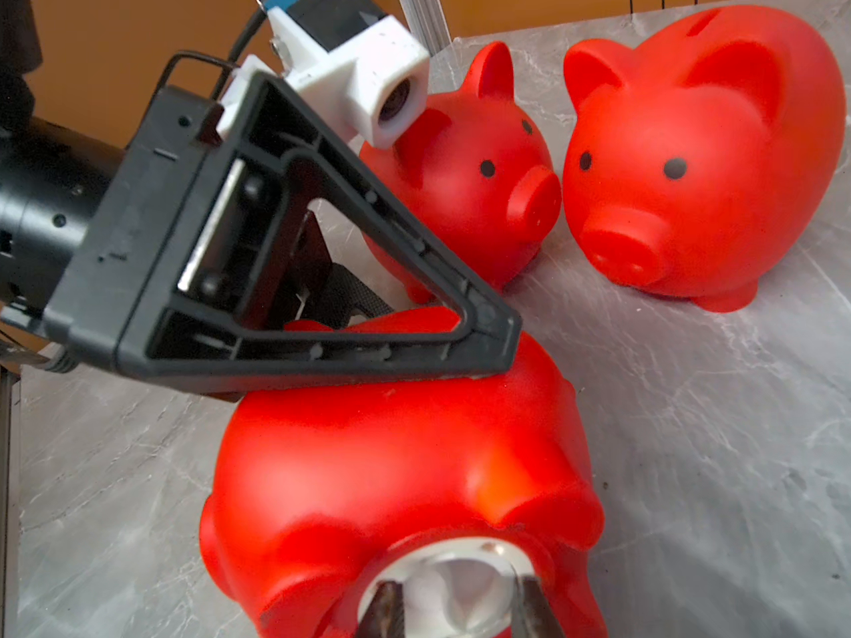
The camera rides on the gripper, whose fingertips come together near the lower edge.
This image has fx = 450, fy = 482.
- Could you tell me the side and height adjustment to line the gripper up with the red plastic piggy bank at (425,486)?
(a) 0.008 m left, 0.021 m up (b) 0.008 m left, 0.021 m down
- a
- Depth of the red plastic piggy bank at (425,486) from the viewer?
(a) 0.095 m (b) 0.045 m
- a
